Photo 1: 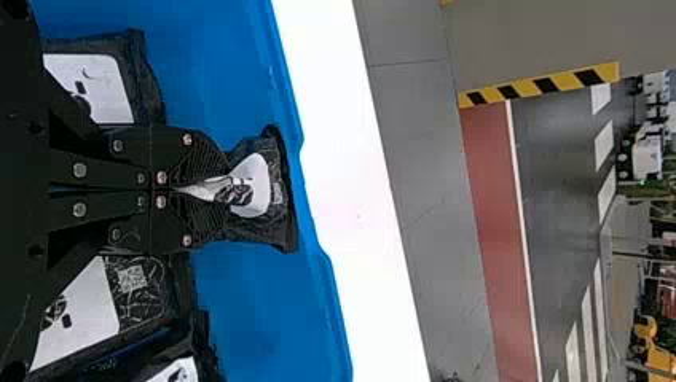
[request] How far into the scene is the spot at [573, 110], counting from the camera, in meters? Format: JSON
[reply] {"answer_m": 4.51}
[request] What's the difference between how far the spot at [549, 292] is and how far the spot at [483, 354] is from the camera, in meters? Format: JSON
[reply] {"answer_m": 1.18}
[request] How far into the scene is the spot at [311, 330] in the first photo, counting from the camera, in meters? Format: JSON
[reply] {"answer_m": 0.27}
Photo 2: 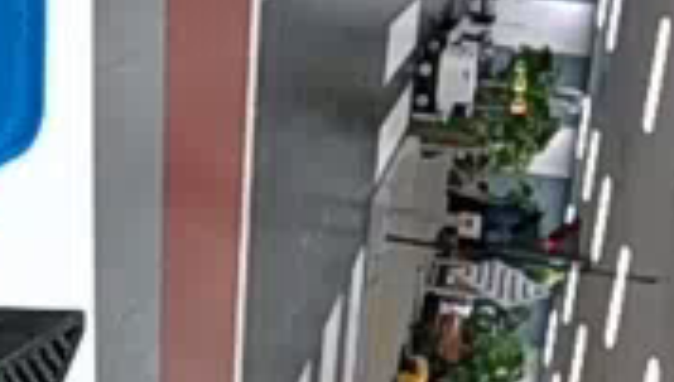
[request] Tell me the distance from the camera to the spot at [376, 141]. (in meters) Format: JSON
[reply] {"answer_m": 7.18}
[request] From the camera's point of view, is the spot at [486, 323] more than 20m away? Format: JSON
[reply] {"answer": false}
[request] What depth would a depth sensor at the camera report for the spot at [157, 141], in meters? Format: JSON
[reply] {"answer_m": 2.64}
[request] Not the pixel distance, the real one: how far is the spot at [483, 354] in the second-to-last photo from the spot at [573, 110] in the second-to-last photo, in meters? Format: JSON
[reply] {"answer_m": 3.69}
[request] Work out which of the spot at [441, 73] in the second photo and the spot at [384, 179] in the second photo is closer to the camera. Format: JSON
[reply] {"answer": "spot at [384, 179] in the second photo"}
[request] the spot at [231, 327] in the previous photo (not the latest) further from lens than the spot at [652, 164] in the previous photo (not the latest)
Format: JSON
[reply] {"answer": false}
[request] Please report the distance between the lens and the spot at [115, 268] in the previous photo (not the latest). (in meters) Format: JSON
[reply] {"answer_m": 0.20}
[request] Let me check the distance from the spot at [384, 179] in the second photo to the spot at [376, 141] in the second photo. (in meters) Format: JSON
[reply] {"answer_m": 0.71}
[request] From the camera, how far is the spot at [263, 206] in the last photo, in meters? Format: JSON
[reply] {"answer_m": 4.02}
